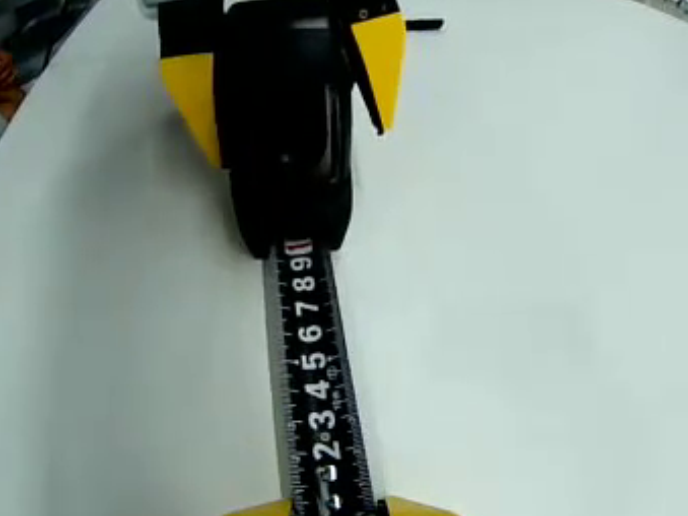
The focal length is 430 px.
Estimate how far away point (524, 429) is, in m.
0.14
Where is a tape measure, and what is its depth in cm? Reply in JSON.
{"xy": [317, 407], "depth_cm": 13.1}
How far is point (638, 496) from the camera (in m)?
0.12
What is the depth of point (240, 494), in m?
0.13
